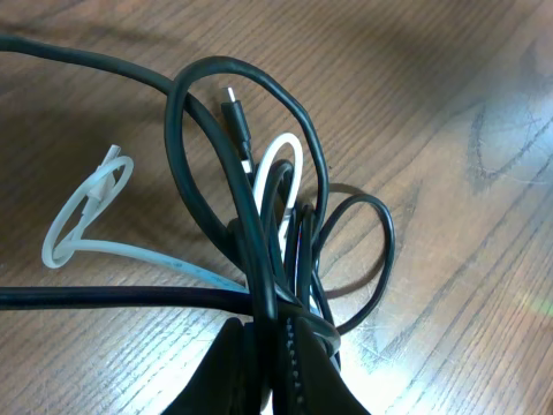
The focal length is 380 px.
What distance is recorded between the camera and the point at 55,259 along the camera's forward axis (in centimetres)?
16.3

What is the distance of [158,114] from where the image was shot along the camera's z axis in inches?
7.24

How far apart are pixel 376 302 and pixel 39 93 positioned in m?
0.205

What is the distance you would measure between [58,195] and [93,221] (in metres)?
0.019

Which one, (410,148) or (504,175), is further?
(504,175)

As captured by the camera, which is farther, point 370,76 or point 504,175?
point 504,175

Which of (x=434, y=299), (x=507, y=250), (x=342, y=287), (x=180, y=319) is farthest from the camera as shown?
(x=507, y=250)

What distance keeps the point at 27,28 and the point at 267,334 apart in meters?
0.175

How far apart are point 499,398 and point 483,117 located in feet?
0.630

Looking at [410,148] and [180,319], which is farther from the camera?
[410,148]

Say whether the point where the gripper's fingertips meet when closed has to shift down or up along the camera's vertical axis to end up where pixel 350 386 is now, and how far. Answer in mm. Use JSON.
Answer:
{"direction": "down", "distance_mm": 68}

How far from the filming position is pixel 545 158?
28.4cm

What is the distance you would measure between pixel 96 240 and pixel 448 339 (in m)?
0.217

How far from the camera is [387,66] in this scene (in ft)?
0.774

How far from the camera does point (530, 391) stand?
0.264 meters

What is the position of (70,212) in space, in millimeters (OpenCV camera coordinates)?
(-93, 2, 167)

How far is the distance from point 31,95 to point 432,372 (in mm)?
268

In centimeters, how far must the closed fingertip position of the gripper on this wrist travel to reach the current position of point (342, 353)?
13.4

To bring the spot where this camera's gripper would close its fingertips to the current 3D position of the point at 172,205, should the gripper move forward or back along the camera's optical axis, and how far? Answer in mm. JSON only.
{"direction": "forward", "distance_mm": 89}

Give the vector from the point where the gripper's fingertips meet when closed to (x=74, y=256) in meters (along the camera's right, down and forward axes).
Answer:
(-0.088, -0.012, 0.071)

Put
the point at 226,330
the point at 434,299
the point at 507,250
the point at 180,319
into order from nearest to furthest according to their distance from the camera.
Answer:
1. the point at 226,330
2. the point at 180,319
3. the point at 434,299
4. the point at 507,250

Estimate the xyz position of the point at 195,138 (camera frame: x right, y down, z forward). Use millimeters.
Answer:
(-42, -35, 191)

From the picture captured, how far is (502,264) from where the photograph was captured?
26.2cm

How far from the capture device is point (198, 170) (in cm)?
19.0

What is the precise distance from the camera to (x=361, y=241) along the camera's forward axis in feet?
0.726

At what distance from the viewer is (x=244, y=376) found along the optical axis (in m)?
0.072

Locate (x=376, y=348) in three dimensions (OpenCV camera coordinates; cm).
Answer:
(5.8, 8.3, 22.1)
